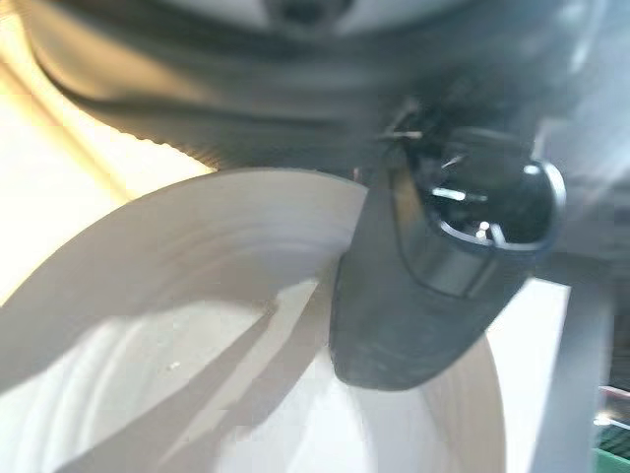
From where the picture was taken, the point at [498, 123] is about 8cm away.
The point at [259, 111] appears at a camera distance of 6cm.
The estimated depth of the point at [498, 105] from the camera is 9cm.
